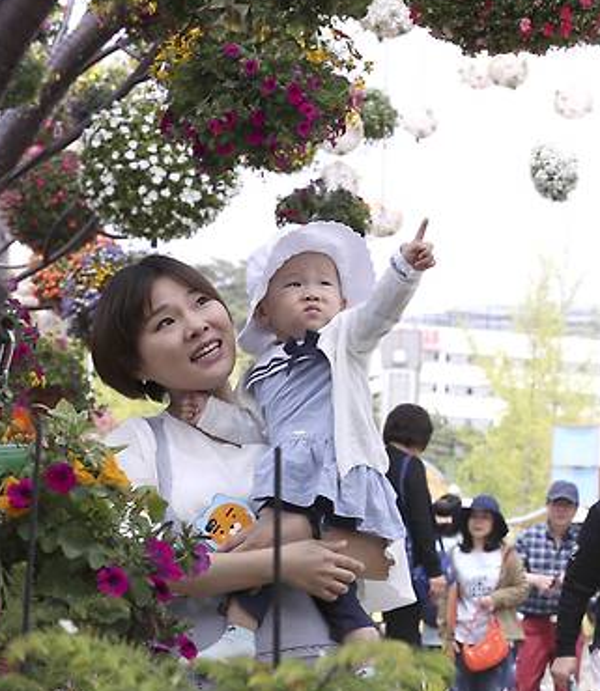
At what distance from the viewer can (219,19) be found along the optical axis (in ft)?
14.5

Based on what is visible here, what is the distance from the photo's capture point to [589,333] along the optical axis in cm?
5697

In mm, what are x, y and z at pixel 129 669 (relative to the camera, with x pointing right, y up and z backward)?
(-176, -335, -2287)

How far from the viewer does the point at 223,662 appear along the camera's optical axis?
2290mm

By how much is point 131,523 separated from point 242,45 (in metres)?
3.51

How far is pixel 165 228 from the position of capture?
421 inches

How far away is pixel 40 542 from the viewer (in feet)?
12.6

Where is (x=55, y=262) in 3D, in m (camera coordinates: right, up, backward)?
(-1.60, 0.55, -14.53)

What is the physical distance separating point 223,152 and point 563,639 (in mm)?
2106

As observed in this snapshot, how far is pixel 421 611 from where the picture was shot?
28.3 feet

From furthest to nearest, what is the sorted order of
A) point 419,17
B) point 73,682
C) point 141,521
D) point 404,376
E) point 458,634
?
point 404,376
point 458,634
point 419,17
point 141,521
point 73,682

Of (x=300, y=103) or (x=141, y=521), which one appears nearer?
(x=141, y=521)

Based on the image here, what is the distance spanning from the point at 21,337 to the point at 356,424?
3.46 metres

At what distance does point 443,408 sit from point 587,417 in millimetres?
23029

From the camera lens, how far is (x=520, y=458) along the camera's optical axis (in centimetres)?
4837

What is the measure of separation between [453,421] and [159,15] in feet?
211

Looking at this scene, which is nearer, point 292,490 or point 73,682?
point 73,682

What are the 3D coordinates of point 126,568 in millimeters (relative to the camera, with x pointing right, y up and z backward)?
(-304, -392, -3879)

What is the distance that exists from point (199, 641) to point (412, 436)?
15.1 ft

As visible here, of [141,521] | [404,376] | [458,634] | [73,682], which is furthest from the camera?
[404,376]

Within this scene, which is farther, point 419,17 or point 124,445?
point 419,17

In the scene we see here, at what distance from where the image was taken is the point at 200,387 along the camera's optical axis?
4524 mm

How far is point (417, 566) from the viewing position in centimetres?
898
